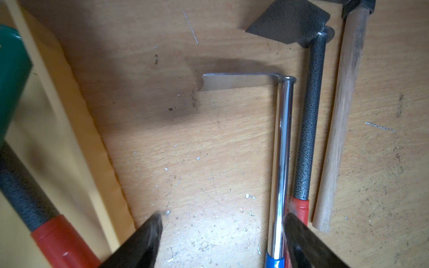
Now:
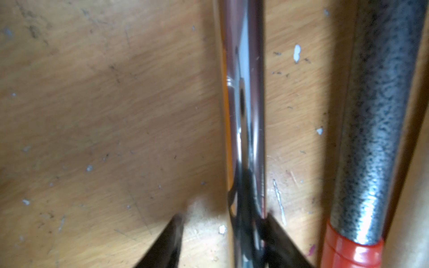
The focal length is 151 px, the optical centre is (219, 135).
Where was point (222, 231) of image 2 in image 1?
[247, 196]
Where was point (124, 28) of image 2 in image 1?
[225, 110]
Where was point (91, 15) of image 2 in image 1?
[216, 104]
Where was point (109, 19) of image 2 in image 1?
[221, 106]
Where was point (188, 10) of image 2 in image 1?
[248, 108]
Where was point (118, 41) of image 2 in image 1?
[222, 113]
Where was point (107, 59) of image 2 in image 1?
[217, 118]
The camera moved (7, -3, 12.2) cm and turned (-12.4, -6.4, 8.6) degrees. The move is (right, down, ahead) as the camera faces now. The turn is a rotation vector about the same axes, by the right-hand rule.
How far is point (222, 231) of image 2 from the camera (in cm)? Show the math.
Match in image 1: (247, 196)
Lens distortion: small, but non-square pixels can throw off triangulation
Estimated depth ~ 9.4 cm
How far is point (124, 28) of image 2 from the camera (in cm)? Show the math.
Match in image 1: (225, 110)
Lens distortion: small, but non-square pixels can throw off triangulation
Estimated depth ~ 7.3 cm
